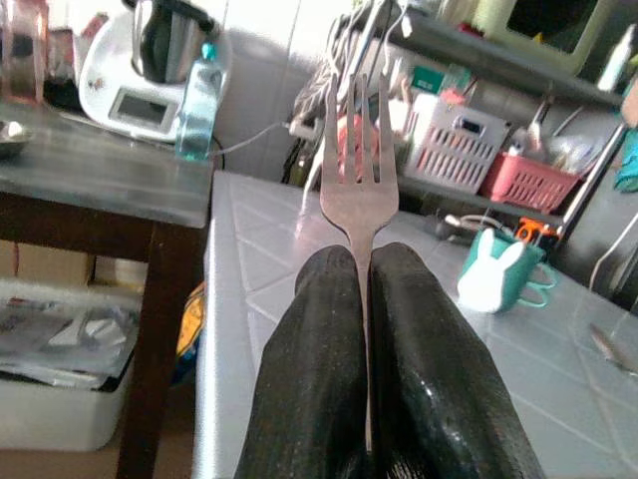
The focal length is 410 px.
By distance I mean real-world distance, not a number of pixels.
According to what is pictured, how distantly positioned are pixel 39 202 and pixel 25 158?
0.111m

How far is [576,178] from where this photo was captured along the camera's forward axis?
3.592 ft

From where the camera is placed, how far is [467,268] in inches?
21.42

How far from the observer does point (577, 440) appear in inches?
12.44

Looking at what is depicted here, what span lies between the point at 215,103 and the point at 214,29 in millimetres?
235

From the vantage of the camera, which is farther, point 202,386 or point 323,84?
point 323,84

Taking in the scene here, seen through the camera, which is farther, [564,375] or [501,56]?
[501,56]

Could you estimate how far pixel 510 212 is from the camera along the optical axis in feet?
3.523

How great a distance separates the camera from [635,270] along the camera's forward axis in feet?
3.266

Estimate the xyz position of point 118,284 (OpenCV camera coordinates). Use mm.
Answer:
(-558, 147, 1105)

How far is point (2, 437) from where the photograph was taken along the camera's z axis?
0.907 metres

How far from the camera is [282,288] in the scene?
0.414 meters

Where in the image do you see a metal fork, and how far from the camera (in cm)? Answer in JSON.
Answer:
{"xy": [358, 175], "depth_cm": 12.9}

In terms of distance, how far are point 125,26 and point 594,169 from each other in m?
1.262

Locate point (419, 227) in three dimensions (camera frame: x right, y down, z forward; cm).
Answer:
(21.7, -1.1, 87.8)

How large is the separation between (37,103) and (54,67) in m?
0.104

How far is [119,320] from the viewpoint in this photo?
0.989 meters

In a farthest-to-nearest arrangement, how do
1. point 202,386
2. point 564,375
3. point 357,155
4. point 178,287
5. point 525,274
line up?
point 178,287 > point 525,274 > point 564,375 > point 202,386 > point 357,155
